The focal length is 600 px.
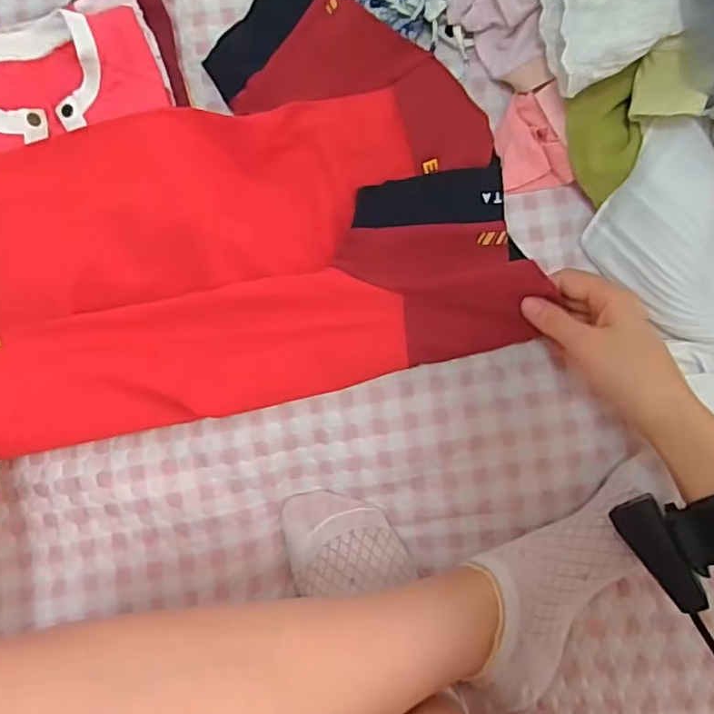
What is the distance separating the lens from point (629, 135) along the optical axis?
0.440m

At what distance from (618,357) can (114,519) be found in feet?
1.242

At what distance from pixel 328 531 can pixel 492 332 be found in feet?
0.655

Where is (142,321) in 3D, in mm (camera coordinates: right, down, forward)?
(-159, -26, 437)

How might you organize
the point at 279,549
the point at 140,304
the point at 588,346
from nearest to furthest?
1. the point at 588,346
2. the point at 140,304
3. the point at 279,549

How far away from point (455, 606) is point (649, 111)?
1.167 ft

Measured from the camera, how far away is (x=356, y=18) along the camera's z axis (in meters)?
0.477

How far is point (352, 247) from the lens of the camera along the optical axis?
1.538 feet

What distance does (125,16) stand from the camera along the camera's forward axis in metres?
0.435

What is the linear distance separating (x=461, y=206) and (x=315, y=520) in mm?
273

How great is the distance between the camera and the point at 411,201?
18.86 inches

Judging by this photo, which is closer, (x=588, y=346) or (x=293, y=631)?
(x=293, y=631)

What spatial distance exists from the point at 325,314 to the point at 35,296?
21.1 cm

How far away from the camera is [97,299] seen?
43.0 centimetres

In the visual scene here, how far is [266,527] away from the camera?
1.569 ft

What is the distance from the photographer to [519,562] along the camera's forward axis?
42.9 centimetres

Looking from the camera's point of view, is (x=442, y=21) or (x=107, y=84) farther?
(x=442, y=21)

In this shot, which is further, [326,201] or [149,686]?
[326,201]

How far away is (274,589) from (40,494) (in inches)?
7.65

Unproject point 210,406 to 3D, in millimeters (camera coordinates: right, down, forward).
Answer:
(-109, 37, 444)

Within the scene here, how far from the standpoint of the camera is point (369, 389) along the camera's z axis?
18.61 inches

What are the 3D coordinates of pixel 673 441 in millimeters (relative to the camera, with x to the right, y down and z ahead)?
(187, 50, 366)

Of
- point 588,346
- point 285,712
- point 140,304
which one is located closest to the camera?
point 285,712
